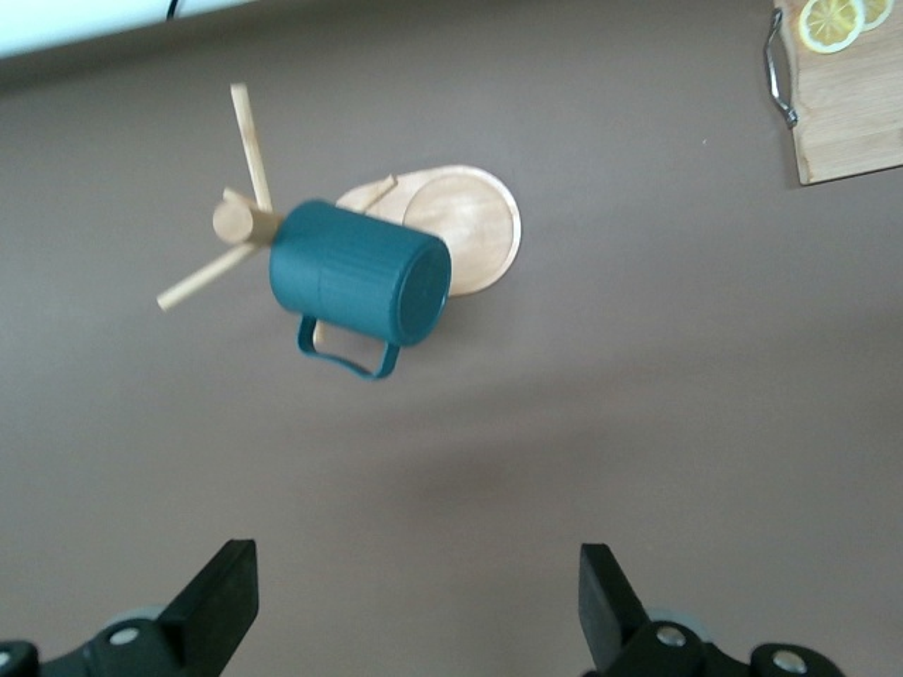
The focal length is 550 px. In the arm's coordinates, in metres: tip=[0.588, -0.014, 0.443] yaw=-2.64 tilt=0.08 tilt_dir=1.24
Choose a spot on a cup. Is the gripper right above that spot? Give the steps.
Cup: at (359, 274)
Spot straight below the gripper: (471, 342)
Offset right in the image ≈ -0.063 m
Offset up in the image ≈ 0.081 m
Image right, in the arm's axes = (cos(yaw), sin(yaw)) = (cos(-2.64), sin(-2.64)) = (-0.877, -0.481)
Image up, in the arm's axes = (-sin(yaw), cos(yaw)) = (0.481, -0.877)
Move = offset right * image right + offset up * image up = -0.063 * (-0.877, -0.481) + 0.081 * (0.481, -0.877) = (0.094, -0.041) m
Target = tip + move = (0.588, -0.014) + (0.094, -0.041) = (0.682, -0.055) m
Distance to move = sqrt(0.094^2 + (-0.041)^2) = 0.103 m
Lined up (within 0.02 m)? 0.103 >= 0.02, so no
